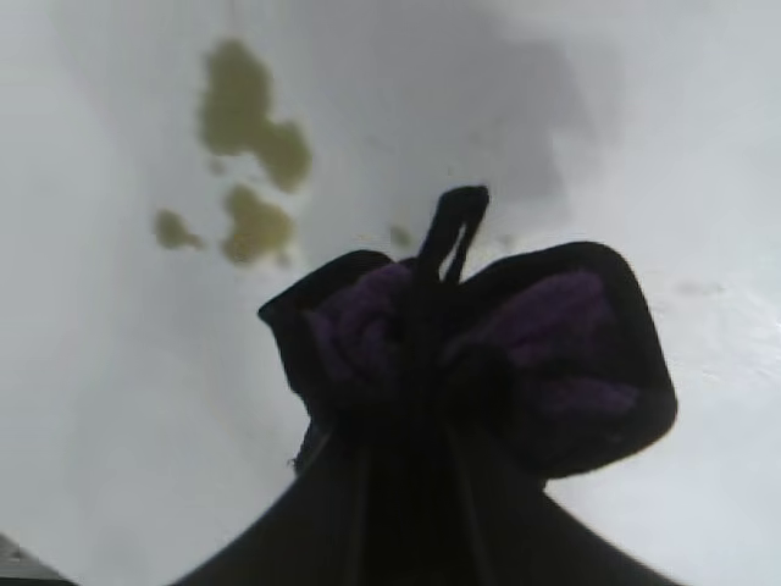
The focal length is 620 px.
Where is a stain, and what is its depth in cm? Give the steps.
Pixel: (237, 127)
Edge pixels: (209, 55), (281, 189)
Size in pixels = sqrt((281 - 209)^2 + (189 - 55)^2) = 152 px
True size: about 5.0 cm
Distance from the camera = focal length * true size / size in pixels = 620 * 5.0 / 152 = 20.4 cm
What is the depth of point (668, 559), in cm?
23.4
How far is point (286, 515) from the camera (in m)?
0.078
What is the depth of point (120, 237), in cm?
24.9
